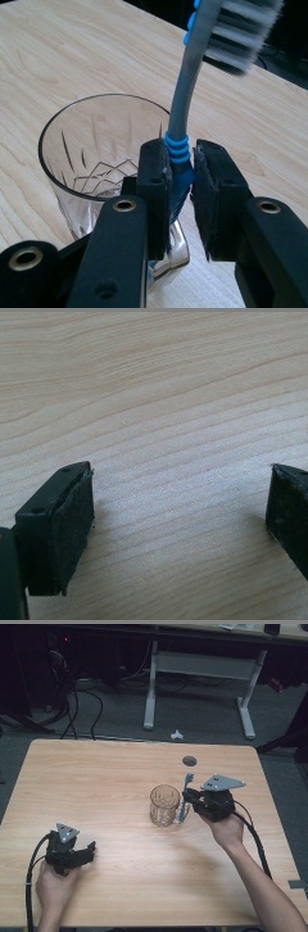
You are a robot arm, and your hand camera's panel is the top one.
Input: Camera-to-spot at (x=257, y=27) range (centimeters)?
Output: 7.4
Input: is the camera less than 40 centimetres away from the spot at (x=286, y=189)
Output: yes
Input: I'm trying to figure out if the spot at (x=204, y=186) or the spot at (x=192, y=128) is closer to the camera. Which?
Output: spot at (x=204, y=186)
Input: What's the camera's distance to the spot at (x=250, y=275) (centimeters)?
Output: 7.0
Input: Does the spot at (x=62, y=23) fall at a range of less than 80 centimetres from the camera?
Output: yes
Input: Let me know whether the spot at (x=234, y=98) is farther from the camera than 10 centimetres.
Output: yes
